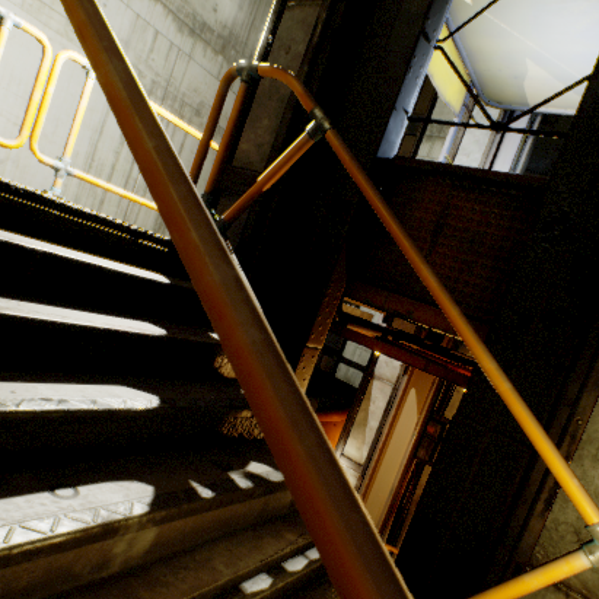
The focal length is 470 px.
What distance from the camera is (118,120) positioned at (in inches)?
38.9

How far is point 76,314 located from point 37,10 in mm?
7814

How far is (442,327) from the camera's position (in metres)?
3.48

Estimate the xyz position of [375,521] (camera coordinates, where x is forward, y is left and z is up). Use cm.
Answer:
(670, -115, -334)

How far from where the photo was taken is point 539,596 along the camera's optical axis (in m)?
2.15

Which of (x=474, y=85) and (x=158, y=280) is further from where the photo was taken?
(x=474, y=85)

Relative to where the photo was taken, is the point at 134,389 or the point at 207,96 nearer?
the point at 134,389

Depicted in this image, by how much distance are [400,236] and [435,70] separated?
12.9 ft

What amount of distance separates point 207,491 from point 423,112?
1033 centimetres

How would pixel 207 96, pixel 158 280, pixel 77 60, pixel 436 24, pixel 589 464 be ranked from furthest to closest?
pixel 207 96 → pixel 77 60 → pixel 436 24 → pixel 158 280 → pixel 589 464

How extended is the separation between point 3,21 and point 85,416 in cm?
401

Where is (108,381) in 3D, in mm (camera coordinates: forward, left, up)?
(2255, 902, -400)

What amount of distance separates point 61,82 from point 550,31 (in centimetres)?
753

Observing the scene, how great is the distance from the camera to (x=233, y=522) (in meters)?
2.18

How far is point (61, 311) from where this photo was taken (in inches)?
89.3

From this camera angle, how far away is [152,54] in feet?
31.1

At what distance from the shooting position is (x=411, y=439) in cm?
646

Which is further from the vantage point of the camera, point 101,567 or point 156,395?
point 156,395

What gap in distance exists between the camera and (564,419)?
2.26 m

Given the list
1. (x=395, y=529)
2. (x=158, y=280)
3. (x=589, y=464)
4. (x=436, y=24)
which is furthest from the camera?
(x=395, y=529)

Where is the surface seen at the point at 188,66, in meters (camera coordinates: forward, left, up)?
(10.10, 2.23, 4.71)

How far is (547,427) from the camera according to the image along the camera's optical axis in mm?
2297

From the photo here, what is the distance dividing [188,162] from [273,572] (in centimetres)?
990
